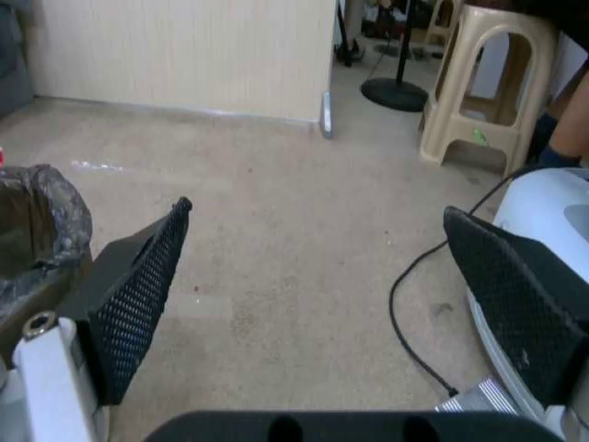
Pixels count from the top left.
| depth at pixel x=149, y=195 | 845 millimetres |
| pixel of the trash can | x=37, y=208 |
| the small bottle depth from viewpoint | Not in frame |
